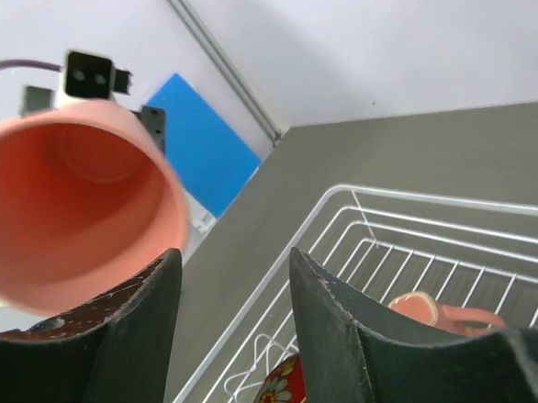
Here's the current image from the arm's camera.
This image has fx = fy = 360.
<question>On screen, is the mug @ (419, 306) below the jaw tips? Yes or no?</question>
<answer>yes</answer>
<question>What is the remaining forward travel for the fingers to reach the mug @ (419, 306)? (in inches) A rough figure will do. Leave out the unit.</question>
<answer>2</answer>
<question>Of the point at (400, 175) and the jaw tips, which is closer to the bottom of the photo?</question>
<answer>the jaw tips</answer>
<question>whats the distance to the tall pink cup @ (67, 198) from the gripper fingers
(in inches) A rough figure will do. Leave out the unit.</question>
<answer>4</answer>
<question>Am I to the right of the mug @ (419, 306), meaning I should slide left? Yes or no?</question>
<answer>no</answer>
